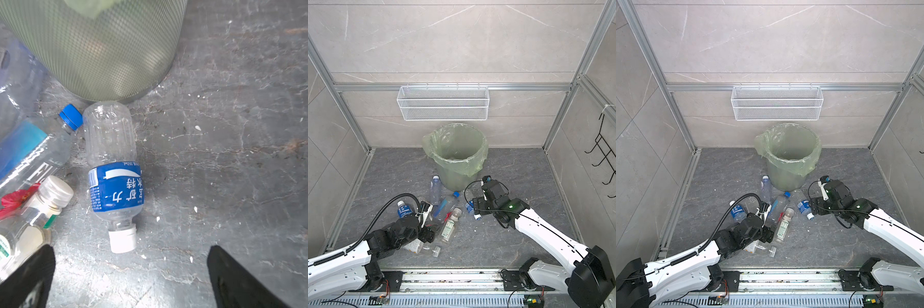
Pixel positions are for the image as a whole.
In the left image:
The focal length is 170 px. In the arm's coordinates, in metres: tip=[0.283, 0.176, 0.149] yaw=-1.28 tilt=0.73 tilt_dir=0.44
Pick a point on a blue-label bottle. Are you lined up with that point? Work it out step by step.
Blue-label bottle: at (115, 183)
Spot straight below the gripper: (144, 222)
Gap right in the image ≈ -0.026 m
Gap up in the image ≈ 0.042 m
Image right, in the arm's axes = (cos(yaw), sin(yaw)) = (cos(-1.28), sin(-1.28)) = (0.287, -0.958)
Image up, in the arm's axes = (-sin(yaw), cos(yaw)) = (0.958, 0.287)
Move = gap right × image right + gap up × image up = -0.026 × (0.287, -0.958) + 0.042 × (0.958, 0.287) = (0.033, 0.037) m
New position = tip + move = (0.283, 0.176) + (0.033, 0.037) = (0.316, 0.213) m
Distance to move = √(0.033² + 0.037²) = 0.050 m
Lined up (within 0.02 m)? 0.050 ≥ 0.02, so no
